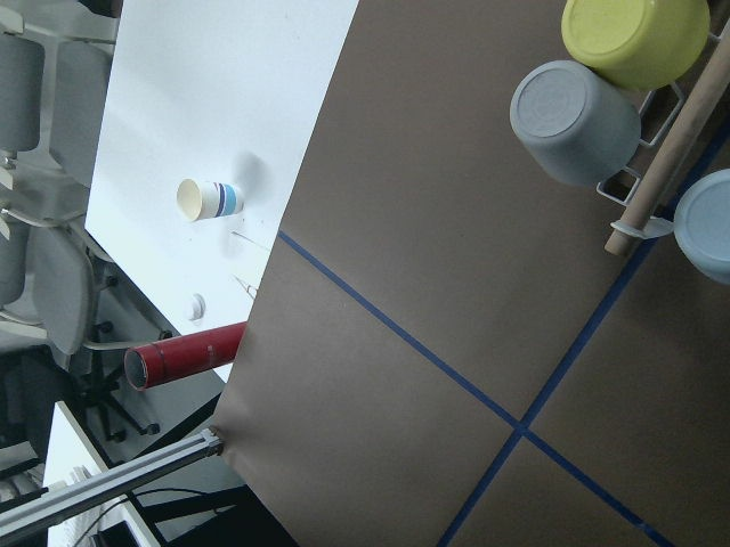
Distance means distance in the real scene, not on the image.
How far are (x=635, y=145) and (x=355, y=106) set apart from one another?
0.34 m

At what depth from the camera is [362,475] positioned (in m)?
0.69

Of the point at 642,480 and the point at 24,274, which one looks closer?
the point at 642,480

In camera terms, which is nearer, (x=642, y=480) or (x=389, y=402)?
(x=642, y=480)

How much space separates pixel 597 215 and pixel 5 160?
2140mm

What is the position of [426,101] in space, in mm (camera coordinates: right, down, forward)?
(64, -186, 566)

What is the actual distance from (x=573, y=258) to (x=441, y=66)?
0.779 ft

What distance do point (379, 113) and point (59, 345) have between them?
6.782ft

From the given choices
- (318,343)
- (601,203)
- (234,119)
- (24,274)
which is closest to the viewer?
(601,203)

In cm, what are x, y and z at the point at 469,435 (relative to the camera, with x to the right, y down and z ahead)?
(11.4, 17.5, 58.3)

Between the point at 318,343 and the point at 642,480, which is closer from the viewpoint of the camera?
the point at 642,480

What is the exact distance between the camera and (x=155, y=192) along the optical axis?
1.08 meters

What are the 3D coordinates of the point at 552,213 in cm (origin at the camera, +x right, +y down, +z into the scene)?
(17.6, -5.9, 49.9)

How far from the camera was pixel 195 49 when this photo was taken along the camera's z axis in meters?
0.95

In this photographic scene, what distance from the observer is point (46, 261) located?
215.9 cm

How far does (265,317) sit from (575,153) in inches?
20.58

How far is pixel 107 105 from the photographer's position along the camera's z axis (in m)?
1.15

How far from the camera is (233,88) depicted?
900 mm

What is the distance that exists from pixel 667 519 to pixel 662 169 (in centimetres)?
34.5

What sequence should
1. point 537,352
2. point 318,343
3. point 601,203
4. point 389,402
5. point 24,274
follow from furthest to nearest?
point 24,274, point 318,343, point 389,402, point 537,352, point 601,203

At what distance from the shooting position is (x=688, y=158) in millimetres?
427

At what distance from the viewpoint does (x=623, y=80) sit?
0.34 metres

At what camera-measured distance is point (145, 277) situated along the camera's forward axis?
114.4cm
